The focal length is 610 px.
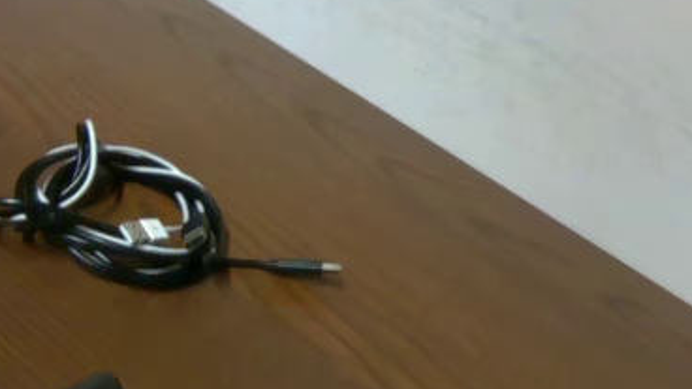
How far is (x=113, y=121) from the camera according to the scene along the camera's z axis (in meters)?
0.470

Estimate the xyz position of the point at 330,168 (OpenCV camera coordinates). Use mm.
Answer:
(-11, -22, 525)

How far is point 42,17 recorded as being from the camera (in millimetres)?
568

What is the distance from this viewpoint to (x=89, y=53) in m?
0.544

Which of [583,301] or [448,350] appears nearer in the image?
[448,350]

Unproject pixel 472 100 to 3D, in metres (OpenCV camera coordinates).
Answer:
(0.132, -0.097, 0.621)

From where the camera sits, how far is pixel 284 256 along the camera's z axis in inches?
15.93

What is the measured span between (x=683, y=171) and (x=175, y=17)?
1.762 ft

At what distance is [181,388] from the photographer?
297 mm

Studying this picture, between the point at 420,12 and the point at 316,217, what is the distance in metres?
0.282

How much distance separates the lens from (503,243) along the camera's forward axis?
0.520 meters

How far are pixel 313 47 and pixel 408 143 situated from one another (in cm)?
16.9

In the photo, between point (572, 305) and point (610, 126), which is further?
point (610, 126)

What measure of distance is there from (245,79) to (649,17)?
14.89 inches

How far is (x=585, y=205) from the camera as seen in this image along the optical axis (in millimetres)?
589

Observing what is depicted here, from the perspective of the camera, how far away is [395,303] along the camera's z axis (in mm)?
403

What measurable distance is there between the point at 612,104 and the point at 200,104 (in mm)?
371

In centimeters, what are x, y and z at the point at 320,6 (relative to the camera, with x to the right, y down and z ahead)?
(-2.5, -20.5, 68.3)

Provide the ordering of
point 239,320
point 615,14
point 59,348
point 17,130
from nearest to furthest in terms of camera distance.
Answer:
point 59,348 < point 239,320 < point 17,130 < point 615,14

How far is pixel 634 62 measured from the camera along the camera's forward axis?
1.743 ft

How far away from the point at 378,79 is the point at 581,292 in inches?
12.43

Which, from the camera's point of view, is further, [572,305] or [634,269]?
[634,269]

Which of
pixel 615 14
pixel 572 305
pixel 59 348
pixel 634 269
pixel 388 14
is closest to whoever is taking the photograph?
pixel 59 348
